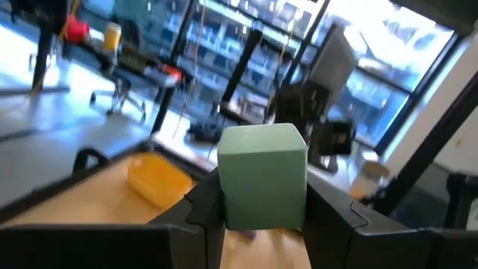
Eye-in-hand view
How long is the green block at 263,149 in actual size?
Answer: 1.6 inches
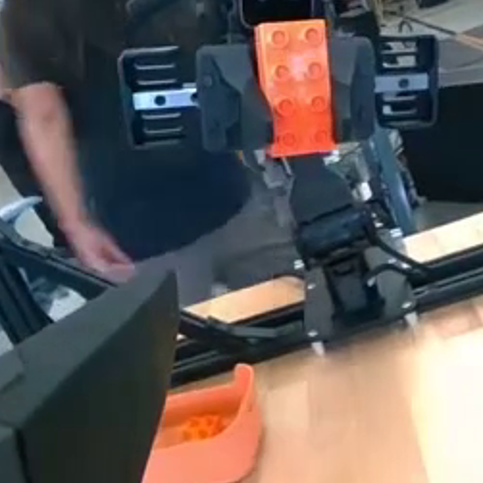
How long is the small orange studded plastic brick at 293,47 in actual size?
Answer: 2.7 inches
